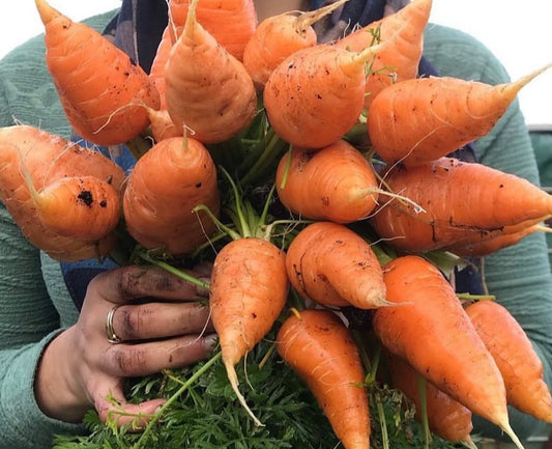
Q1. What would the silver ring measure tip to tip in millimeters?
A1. Approximately 21 mm.

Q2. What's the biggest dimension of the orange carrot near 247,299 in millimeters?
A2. Estimated 98 mm.

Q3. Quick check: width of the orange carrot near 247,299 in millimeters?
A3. I'd put it at 40 mm.

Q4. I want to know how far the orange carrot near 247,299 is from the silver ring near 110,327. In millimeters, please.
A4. About 100 mm, straight-line.

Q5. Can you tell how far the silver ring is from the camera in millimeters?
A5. Roughly 561 mm.

